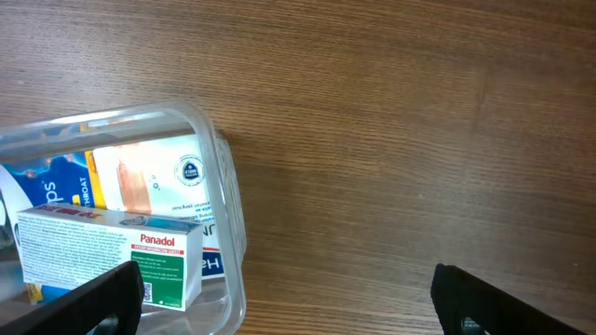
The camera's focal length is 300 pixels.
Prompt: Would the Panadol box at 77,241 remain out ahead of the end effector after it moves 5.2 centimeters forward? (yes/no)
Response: yes

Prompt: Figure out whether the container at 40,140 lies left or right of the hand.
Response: Left.

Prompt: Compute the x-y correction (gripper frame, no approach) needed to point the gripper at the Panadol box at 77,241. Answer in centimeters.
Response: Move 13.7 centimeters to the left and 5.0 centimeters down.

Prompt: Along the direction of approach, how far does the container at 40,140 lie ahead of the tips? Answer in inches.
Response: That'd be 5.2 inches.

